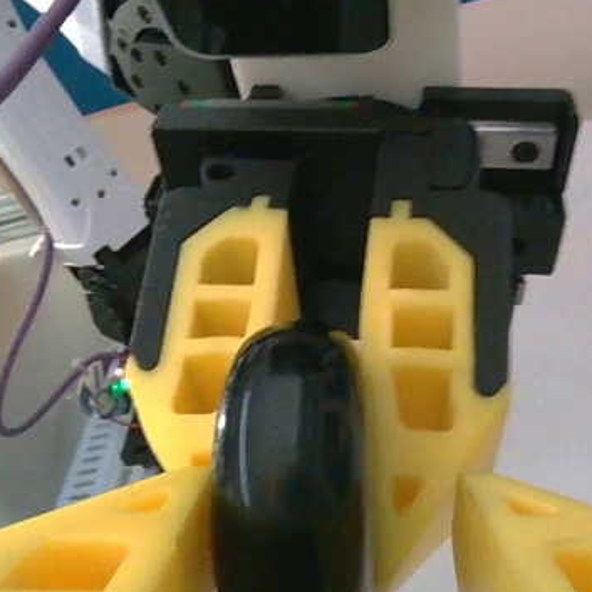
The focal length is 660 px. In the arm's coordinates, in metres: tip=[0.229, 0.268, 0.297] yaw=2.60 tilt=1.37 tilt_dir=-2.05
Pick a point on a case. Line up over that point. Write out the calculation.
Case: at (290, 498)
Where the gripper would land: (338, 501)
Gap right in the picture ≈ -0.002 m
Gap up in the picture ≈ -0.009 m
Picture right, in the arm's axes = (cos(yaw), sin(yaw)) = (cos(2.60), sin(2.60)) = (-0.857, 0.516)
Picture up, in the arm's axes = (-sin(yaw), cos(yaw)) = (-0.516, -0.857)
Move = gap right × picture right + gap up × picture up = -0.002 × (-0.857, 0.516) + (-0.009) × (-0.516, -0.857) = (0.006, 0.007) m
New position = tip + move = (0.229, 0.268) + (0.006, 0.007) = (0.235, 0.275) m
Distance to move = √(0.006² + 0.007²) = 0.009 m
Lined up before moving (within 0.02 m)? 0.009 < 0.02, so yes
